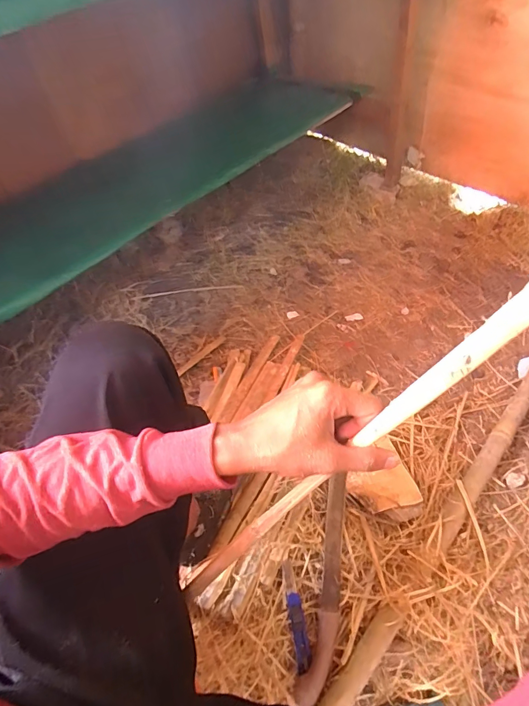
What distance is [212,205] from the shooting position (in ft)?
4.447

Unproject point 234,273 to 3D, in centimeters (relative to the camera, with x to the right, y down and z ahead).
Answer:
(-8.9, -24.2, 119.5)

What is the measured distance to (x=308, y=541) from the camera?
68.6cm

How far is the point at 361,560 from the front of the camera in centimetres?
67.0

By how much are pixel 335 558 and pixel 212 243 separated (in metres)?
1.016

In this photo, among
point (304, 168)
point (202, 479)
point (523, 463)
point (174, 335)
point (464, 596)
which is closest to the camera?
point (202, 479)

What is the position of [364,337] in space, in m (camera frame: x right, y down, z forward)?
(0.275, -0.039, 1.031)

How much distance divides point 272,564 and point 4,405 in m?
0.739

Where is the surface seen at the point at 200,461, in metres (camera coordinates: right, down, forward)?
(-0.047, 0.083, 0.295)

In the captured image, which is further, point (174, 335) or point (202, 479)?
point (174, 335)

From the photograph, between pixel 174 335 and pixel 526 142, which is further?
pixel 526 142

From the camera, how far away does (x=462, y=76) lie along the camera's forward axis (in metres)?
1.218

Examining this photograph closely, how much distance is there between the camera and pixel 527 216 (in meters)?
1.202

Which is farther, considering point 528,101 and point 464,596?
point 528,101

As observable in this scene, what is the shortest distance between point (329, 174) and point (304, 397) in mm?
1359

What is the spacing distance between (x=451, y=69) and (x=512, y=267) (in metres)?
0.678

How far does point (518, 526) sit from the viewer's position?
68.1cm

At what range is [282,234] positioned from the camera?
1296mm

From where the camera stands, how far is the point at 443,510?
679 millimetres

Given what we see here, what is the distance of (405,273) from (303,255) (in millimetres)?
320

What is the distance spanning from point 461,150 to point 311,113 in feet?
1.863

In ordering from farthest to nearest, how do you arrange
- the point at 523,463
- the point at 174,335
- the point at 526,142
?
the point at 526,142, the point at 174,335, the point at 523,463

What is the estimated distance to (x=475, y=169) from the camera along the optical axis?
1359 millimetres
